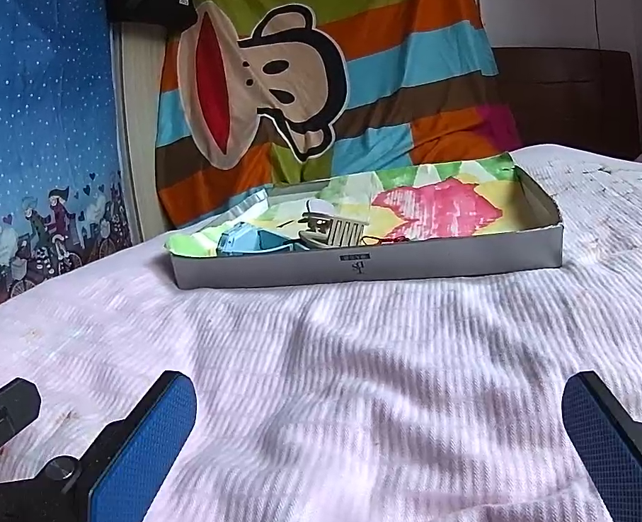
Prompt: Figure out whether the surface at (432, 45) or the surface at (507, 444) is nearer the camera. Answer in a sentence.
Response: The surface at (507, 444) is the nearer one.

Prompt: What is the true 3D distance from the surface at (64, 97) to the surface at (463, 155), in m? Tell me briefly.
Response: approx 1.22 meters

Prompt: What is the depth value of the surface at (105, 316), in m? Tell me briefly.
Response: About 0.32 meters.

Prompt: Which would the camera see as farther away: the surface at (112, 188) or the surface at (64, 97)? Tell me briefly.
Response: Probably the surface at (112, 188).

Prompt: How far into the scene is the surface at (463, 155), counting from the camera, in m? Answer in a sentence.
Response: The depth is 1.29 meters.

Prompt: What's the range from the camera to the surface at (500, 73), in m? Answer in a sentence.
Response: It's about 1.52 meters away.

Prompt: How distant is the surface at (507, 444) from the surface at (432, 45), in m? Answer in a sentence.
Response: It's about 1.59 meters.

